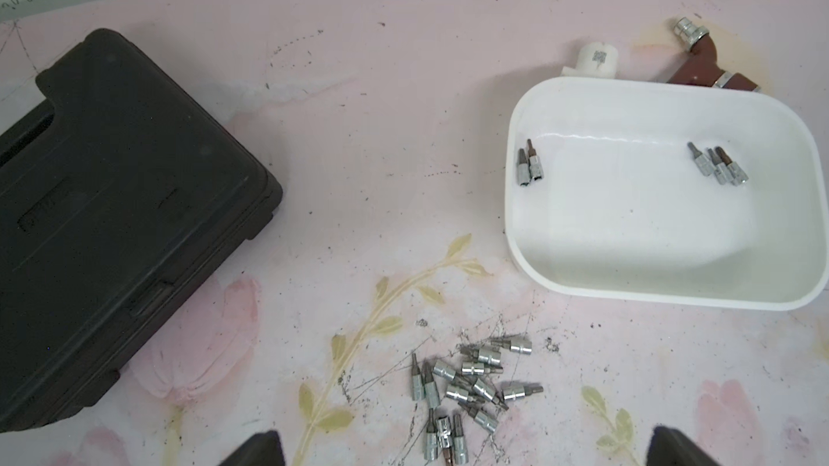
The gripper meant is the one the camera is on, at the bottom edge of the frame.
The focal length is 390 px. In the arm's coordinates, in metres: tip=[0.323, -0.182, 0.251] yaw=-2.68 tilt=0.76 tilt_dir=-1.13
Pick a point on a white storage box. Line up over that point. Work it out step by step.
White storage box: pixel (668, 219)
Going straight down, the gripper lands at: (462, 389)
Offset right in the image ≈ 0.188 m
Offset up in the image ≈ 0.133 m
Image right, in the arm's axes = (cos(yaw), sin(yaw)) = (cos(-2.68), sin(-2.68)) = (-0.895, -0.445)
Image up, in the arm's axes = (-sin(yaw), cos(yaw)) = (0.445, -0.895)
Move = offset right × image right + offset up × image up = 0.188 × (-0.895, -0.445) + 0.133 × (0.445, -0.895) = (-0.109, -0.203) m
Target = tip + move = (0.323, -0.182) + (-0.109, -0.203) = (0.214, -0.385) m
Distance to move = √((-0.109)² + (-0.203)²) = 0.230 m
Lined up to begin with (within 0.02 m)? 0.230 ≥ 0.02, so no
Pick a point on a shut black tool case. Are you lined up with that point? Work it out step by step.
Shut black tool case: pixel (64, 219)
Going straight down, the gripper lands at: (462, 389)
Offset right in the image ≈ -0.279 m
Offset up in the image ≈ 0.111 m
Image right, in the arm's axes = (cos(yaw), sin(yaw)) = (cos(-2.68), sin(-2.68)) = (-0.895, -0.445)
Image up, in the arm's axes = (-sin(yaw), cos(yaw)) = (0.445, -0.895)
Move = offset right × image right + offset up × image up = -0.279 × (-0.895, -0.445) + 0.111 × (0.445, -0.895) = (0.299, 0.025) m
Target = tip + move = (0.323, -0.182) + (0.299, 0.025) = (0.622, -0.157) m
Distance to move = √(0.299² + 0.025²) = 0.300 m
Lined up (within 0.02 m)? 0.300 ≥ 0.02, so no
